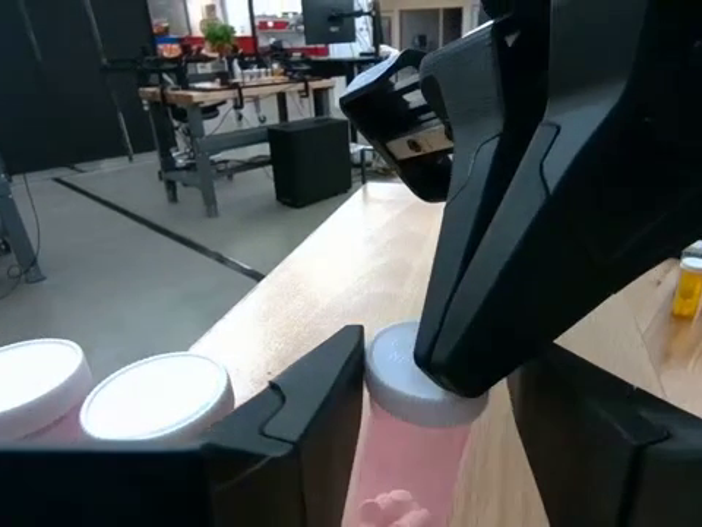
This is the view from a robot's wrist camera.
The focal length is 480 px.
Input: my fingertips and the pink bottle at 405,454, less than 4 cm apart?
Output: Yes
